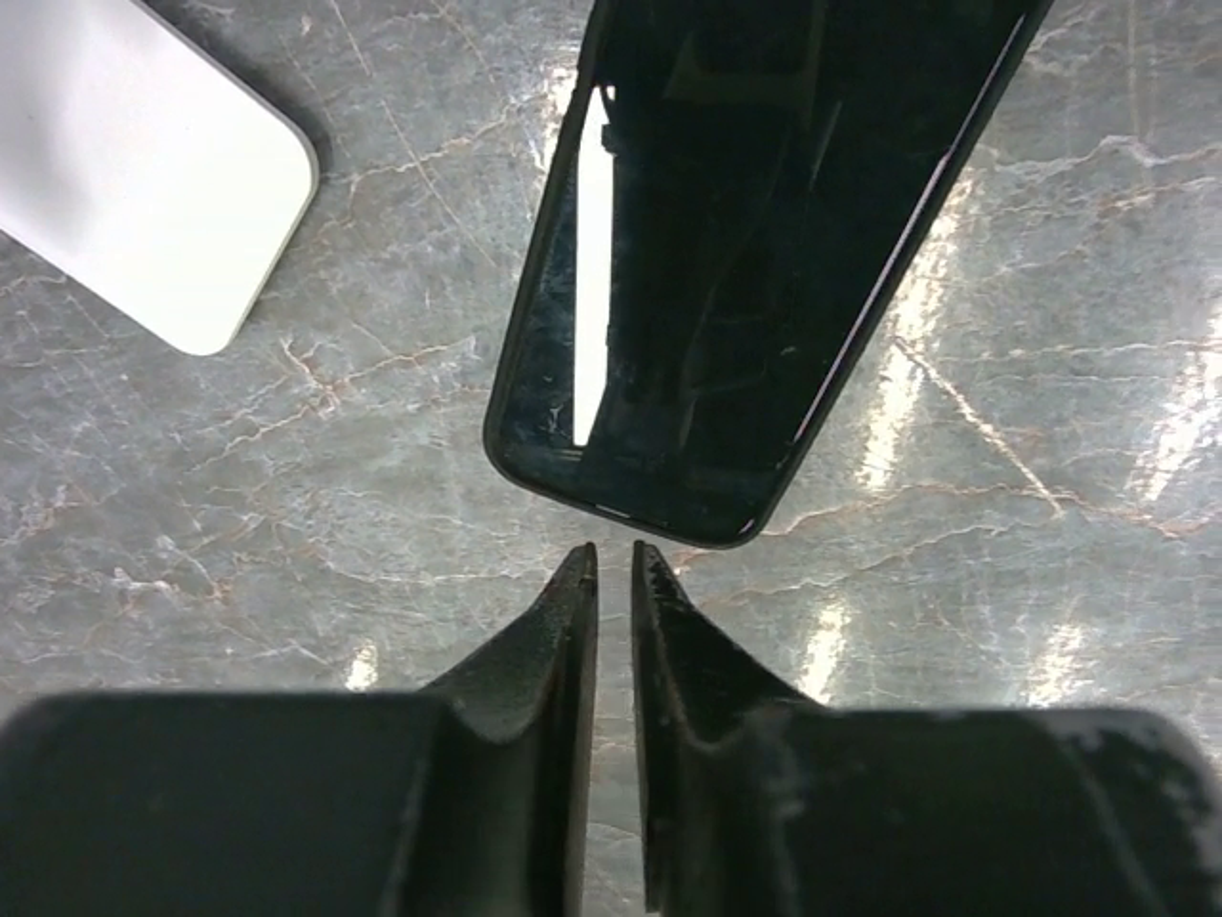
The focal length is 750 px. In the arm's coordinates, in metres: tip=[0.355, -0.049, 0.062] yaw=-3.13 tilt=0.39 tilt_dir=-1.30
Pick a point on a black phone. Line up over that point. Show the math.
Black phone: at (736, 218)
Going straight down, the gripper lands at: (632, 456)
Offset right in the picture ≈ 0.022 m
Offset up in the picture ≈ 0.058 m
Picture right, in the arm's axes = (cos(yaw), sin(yaw)) = (cos(-3.13), sin(-3.13)) = (-1.000, -0.012)
Picture up, in the arm's axes = (-sin(yaw), cos(yaw)) = (0.012, -1.000)
Move = offset right · picture right + offset up · picture up = 0.022 · (-1.000, -0.012) + 0.058 · (0.012, -1.000) = (-0.021, -0.058) m
Target = tip + move = (0.355, -0.049) + (-0.021, -0.058) = (0.334, -0.107) m
Distance to move = √((-0.021)² + (-0.058)²) = 0.062 m
Lined up before the move (within 0.02 m)? 0.062 ≥ 0.02, so no
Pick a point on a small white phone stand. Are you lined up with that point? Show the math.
Small white phone stand: at (155, 180)
Going straight down, the gripper lands at: (632, 456)
Offset right in the picture ≈ -0.104 m
Offset up in the picture ≈ 0.064 m
Picture right, in the arm's axes = (cos(yaw), sin(yaw)) = (cos(-3.13), sin(-3.13)) = (-1.000, -0.012)
Picture up, in the arm's axes = (-sin(yaw), cos(yaw)) = (0.012, -1.000)
Move = offset right · picture right + offset up · picture up = -0.104 · (-1.000, -0.012) + 0.064 · (0.012, -1.000) = (0.105, -0.063) m
Target = tip + move = (0.355, -0.049) + (0.105, -0.063) = (0.460, -0.112) m
Distance to move = √(0.105² + (-0.063)²) = 0.122 m
Lined up (within 0.02 m)? 0.122 ≥ 0.02, so no
